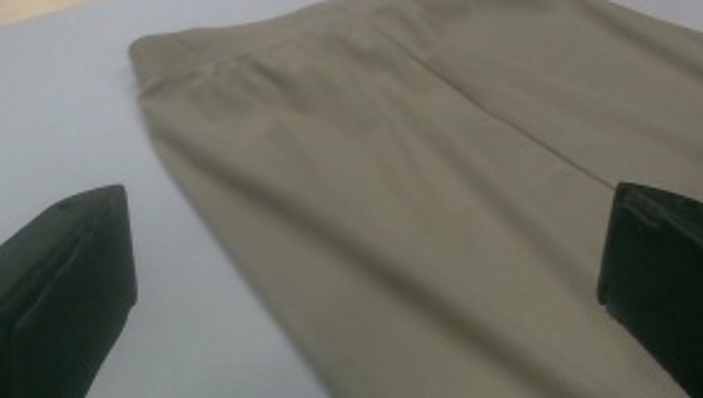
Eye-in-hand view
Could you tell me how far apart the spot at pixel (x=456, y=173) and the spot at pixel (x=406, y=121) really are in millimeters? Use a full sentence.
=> Taking depth into account, the spot at pixel (x=456, y=173) and the spot at pixel (x=406, y=121) are 38mm apart.
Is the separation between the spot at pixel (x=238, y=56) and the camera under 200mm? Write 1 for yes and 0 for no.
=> 0
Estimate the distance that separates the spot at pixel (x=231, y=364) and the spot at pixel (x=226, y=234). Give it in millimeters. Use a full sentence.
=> The real-world distance between the spot at pixel (x=231, y=364) and the spot at pixel (x=226, y=234) is approximately 51mm.
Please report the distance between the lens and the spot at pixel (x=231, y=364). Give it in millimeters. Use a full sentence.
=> Measured from the camera, the spot at pixel (x=231, y=364) is 169mm away.
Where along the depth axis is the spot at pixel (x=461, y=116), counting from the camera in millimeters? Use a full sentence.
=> In this image, the depth of the spot at pixel (x=461, y=116) is roughly 262mm.
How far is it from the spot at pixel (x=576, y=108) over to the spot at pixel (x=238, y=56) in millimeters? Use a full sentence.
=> In the real scene, the spot at pixel (x=576, y=108) and the spot at pixel (x=238, y=56) are separated by 170mm, point to point.
